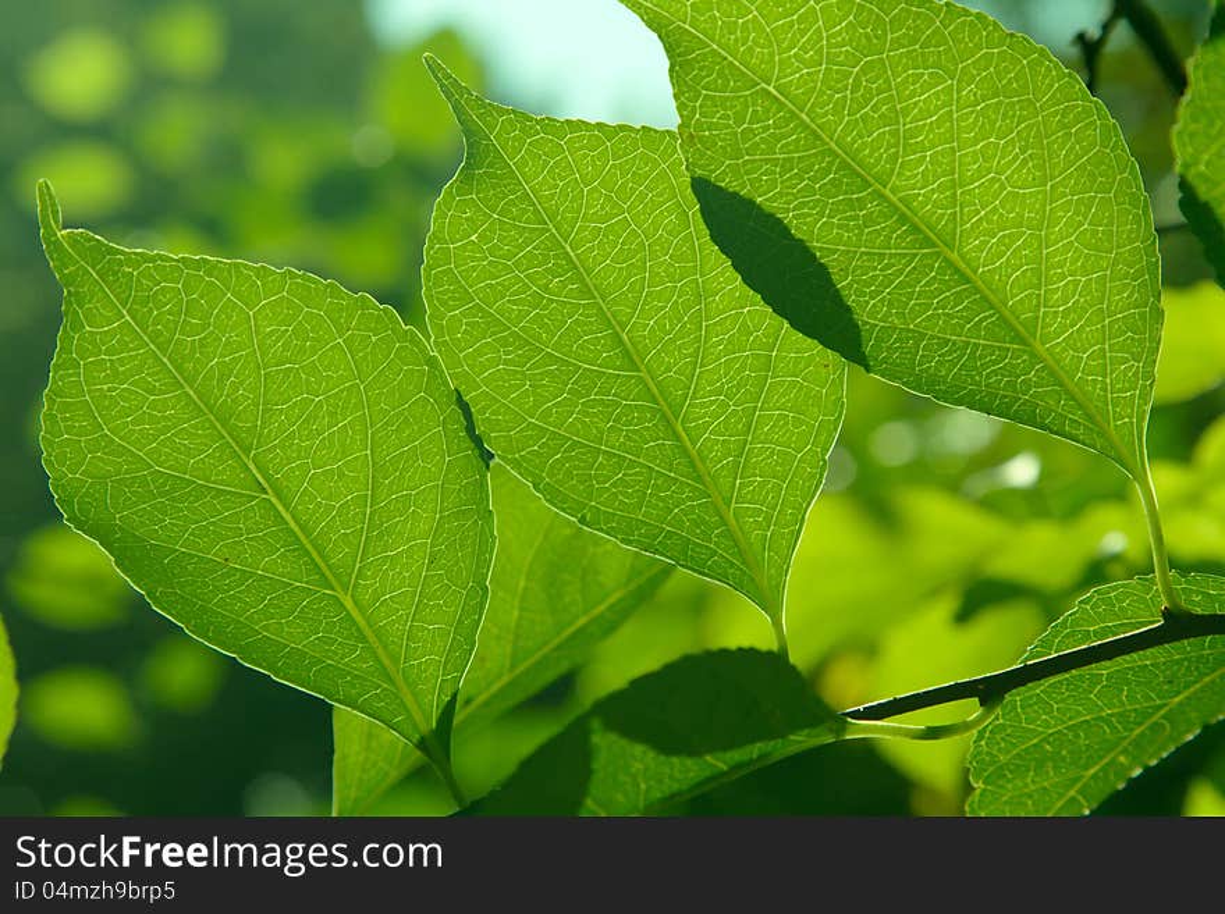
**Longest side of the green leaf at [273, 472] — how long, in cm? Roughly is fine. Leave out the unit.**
7

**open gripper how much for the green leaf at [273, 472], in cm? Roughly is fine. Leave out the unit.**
4

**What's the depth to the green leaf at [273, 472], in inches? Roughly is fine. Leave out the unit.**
8

